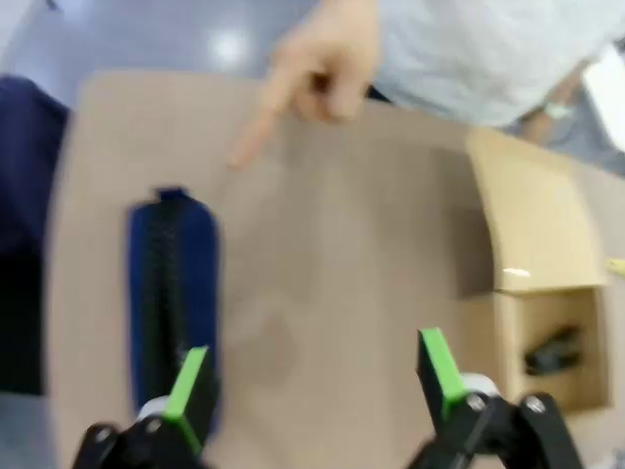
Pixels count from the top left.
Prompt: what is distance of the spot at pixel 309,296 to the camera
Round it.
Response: 0.39 m.

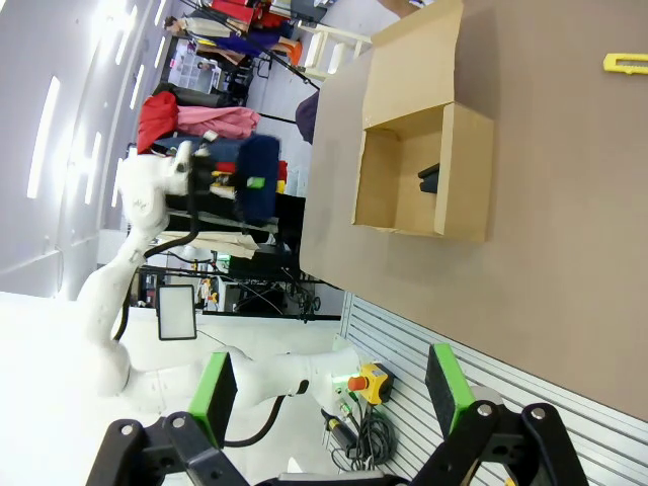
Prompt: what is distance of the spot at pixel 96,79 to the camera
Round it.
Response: 3.64 m.

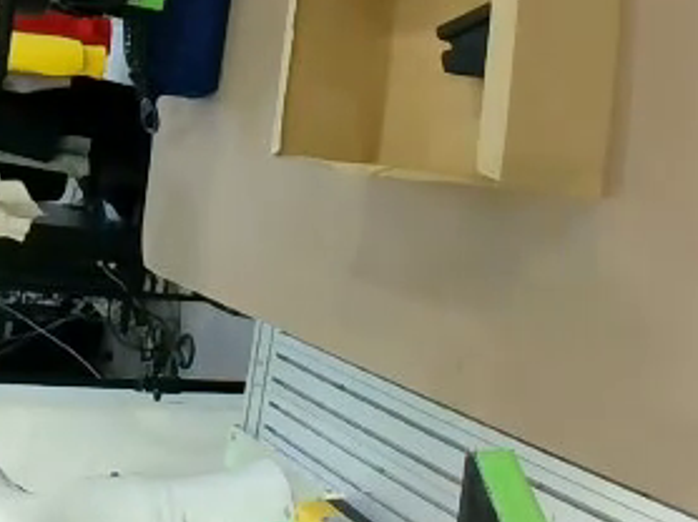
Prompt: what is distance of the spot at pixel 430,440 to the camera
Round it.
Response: 0.83 m.

